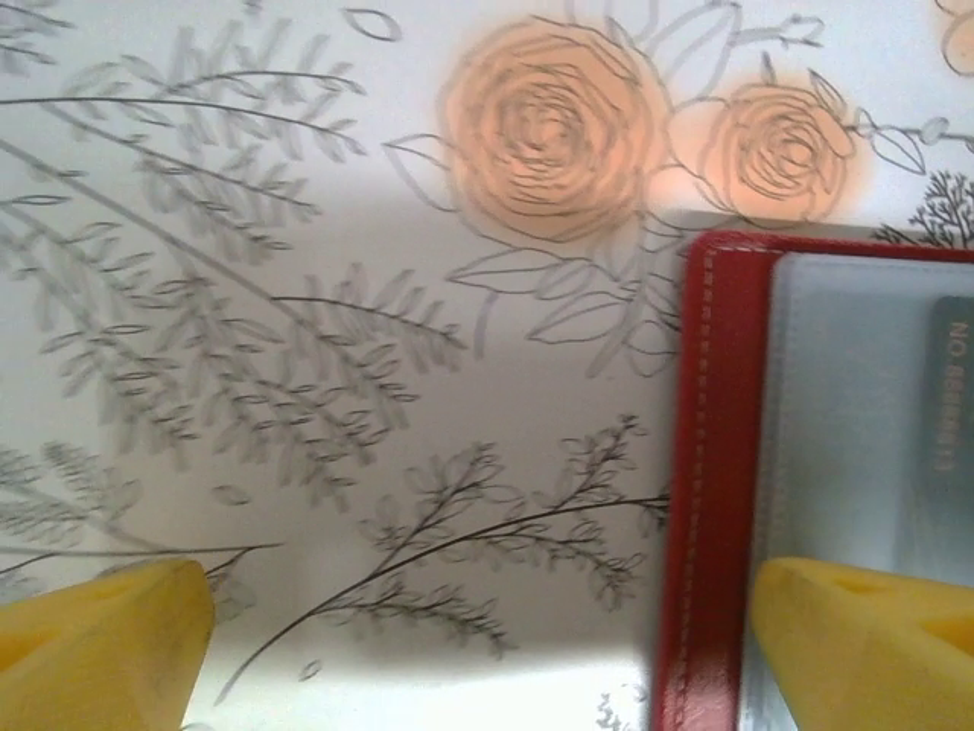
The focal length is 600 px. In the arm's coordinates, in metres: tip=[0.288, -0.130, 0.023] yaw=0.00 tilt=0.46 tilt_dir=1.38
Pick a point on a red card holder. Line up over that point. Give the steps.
Red card holder: at (728, 262)
Going straight down, the gripper lands at: (497, 560)
Gap right in the image ≈ 0.040 m
Gap up in the image ≈ 0.051 m
Image right, in the arm's axes = (cos(yaw), sin(yaw)) = (cos(0.00), sin(0.00)) = (1.000, 0.000)
Image up, in the arm's axes = (-sin(yaw), cos(yaw)) = (0.000, 1.000)
Move = gap right × image right + gap up × image up = 0.040 × (1.000, 0.000) + 0.051 × (0.000, 1.000) = (0.040, 0.051) m
Target = tip + move = (0.288, -0.130) + (0.040, 0.051) = (0.328, -0.079) m
Distance to move = √(0.040² + 0.051²) = 0.065 m
Already lined up (within 0.02 m)? 0.065 ≥ 0.02, so no
